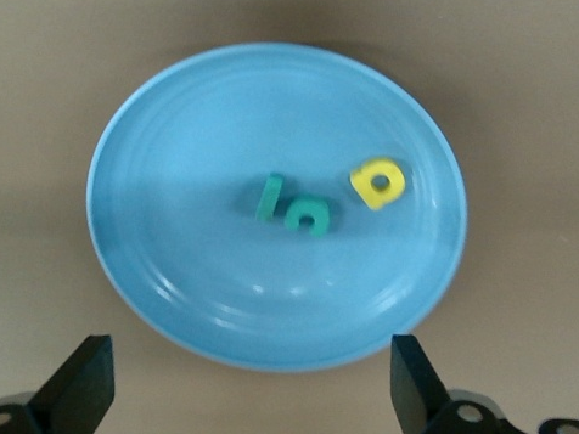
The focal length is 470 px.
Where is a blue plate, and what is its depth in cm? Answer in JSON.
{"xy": [253, 294], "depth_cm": 28.9}
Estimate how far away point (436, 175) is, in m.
0.241
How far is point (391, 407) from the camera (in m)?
0.334
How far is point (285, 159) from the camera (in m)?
0.252
